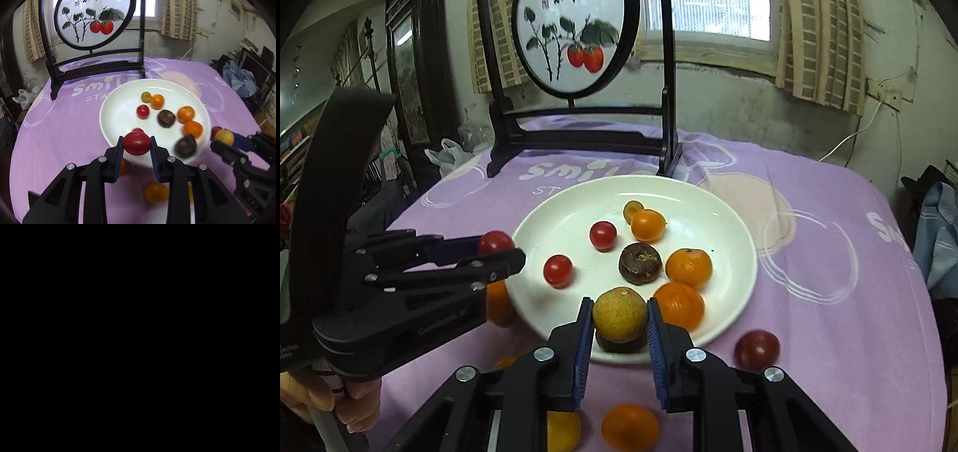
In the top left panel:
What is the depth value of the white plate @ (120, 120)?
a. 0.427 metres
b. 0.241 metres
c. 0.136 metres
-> b. 0.241 metres
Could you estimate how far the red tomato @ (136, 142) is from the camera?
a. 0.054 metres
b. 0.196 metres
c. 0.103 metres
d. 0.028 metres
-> c. 0.103 metres
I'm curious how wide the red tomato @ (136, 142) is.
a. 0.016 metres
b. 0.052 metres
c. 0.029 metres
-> c. 0.029 metres
